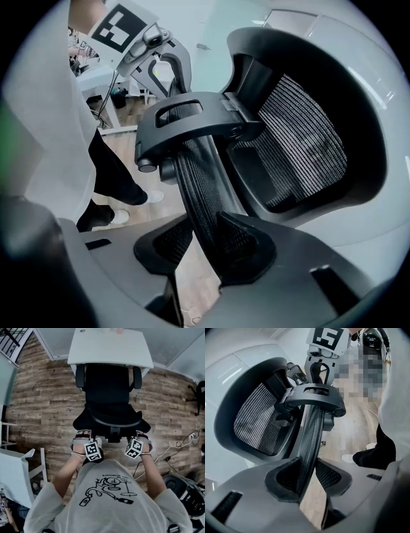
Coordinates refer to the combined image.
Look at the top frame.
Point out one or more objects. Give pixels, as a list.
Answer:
- mesh panel (301, 148)

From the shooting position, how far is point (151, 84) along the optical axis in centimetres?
13.3

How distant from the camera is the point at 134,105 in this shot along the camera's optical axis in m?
1.170

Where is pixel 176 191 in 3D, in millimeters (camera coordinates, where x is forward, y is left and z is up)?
(851, 272, -257)

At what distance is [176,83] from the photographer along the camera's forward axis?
0.508 feet

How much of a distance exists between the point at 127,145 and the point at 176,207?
2.744 ft

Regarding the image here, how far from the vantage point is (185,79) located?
0.149 meters

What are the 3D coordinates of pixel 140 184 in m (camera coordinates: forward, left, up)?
(0.766, 0.582, -0.187)

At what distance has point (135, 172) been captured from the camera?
79.5cm

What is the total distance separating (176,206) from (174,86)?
2.779ft

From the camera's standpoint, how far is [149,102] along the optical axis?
128.9 cm

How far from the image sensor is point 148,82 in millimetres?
127

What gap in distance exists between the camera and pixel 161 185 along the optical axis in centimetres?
83.1

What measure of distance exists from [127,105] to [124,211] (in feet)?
4.957
